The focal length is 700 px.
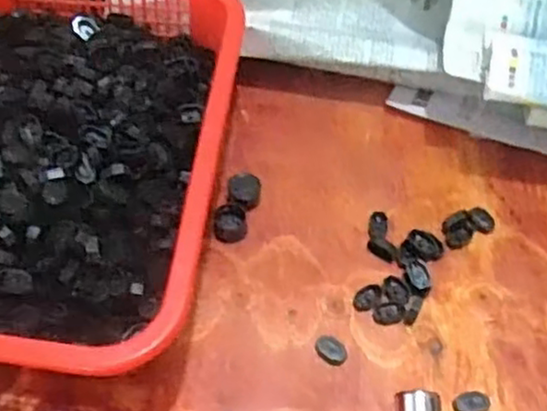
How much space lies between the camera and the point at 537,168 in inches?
22.27

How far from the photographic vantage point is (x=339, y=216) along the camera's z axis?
1.768 ft

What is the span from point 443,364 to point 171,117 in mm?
251

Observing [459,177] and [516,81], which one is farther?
[459,177]

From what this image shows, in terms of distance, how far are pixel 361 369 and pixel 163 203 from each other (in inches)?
6.69

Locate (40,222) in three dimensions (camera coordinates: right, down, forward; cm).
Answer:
(-14.4, 1.0, 42.5)

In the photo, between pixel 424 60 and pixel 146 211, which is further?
pixel 424 60

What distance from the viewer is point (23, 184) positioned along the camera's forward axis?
43.1 centimetres

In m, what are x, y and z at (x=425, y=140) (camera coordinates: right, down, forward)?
(0.124, -0.052, 0.582)

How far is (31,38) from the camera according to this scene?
52.5 cm

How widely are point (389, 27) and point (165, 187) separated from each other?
0.848 ft

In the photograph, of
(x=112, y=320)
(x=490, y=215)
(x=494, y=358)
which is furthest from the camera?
(x=490, y=215)

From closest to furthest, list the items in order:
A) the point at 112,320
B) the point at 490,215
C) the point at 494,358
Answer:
the point at 112,320
the point at 494,358
the point at 490,215

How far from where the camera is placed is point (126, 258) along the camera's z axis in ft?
1.41

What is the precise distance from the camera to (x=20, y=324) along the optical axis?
1.334ft

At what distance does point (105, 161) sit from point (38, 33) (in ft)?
0.50

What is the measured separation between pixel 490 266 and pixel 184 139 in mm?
238

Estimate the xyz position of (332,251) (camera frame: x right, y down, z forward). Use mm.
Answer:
(43, 34, 519)

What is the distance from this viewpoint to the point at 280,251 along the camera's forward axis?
20.46 inches

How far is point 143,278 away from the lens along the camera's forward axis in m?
0.43

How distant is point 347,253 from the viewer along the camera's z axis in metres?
0.52

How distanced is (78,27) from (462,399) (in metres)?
0.39

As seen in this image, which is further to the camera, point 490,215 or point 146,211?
point 490,215
